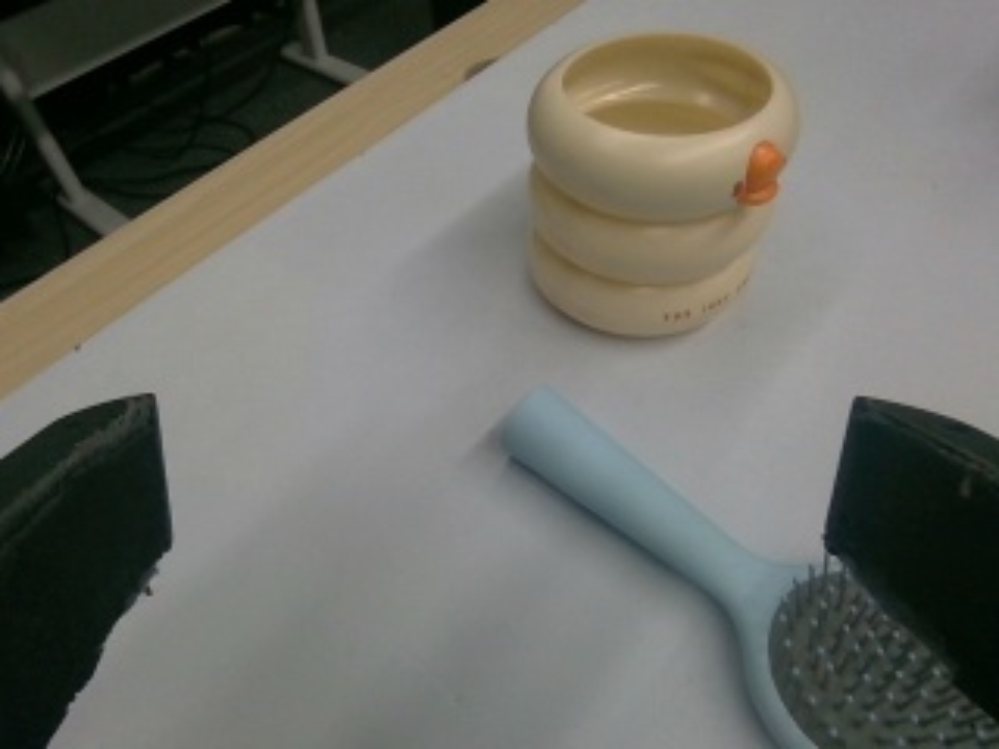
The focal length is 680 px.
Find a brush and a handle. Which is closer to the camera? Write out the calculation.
Brush: at (847, 685), depth ≈ 19.5 cm
Handle: at (554, 441), depth ≈ 25.2 cm
Compare the depths: 19.5 < 25.2
Answer: brush
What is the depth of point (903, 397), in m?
0.28
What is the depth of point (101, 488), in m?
0.07
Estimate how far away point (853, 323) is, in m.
0.30
